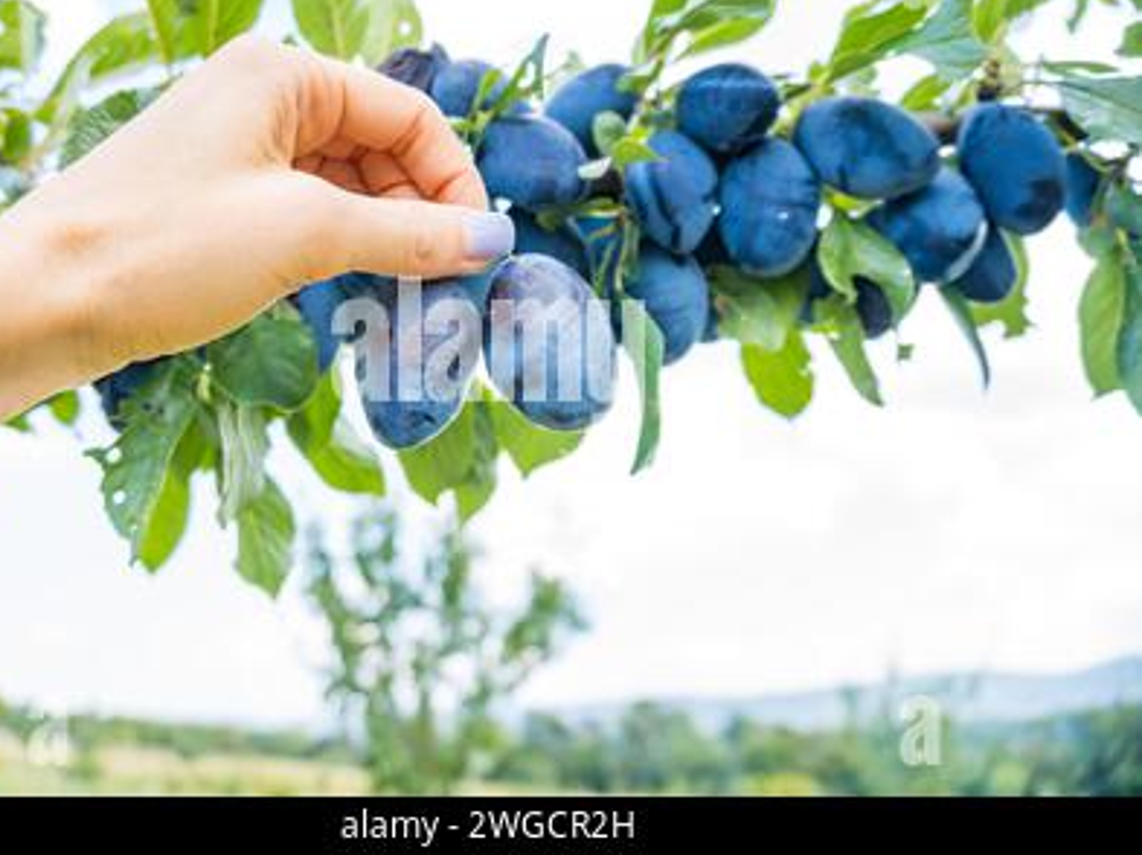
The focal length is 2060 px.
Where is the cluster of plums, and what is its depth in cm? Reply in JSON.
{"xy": [690, 222], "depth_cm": 55.7}
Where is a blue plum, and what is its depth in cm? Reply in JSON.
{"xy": [550, 344], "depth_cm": 51.5}
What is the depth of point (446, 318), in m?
0.518
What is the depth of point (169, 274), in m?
0.483
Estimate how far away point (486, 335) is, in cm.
52.5
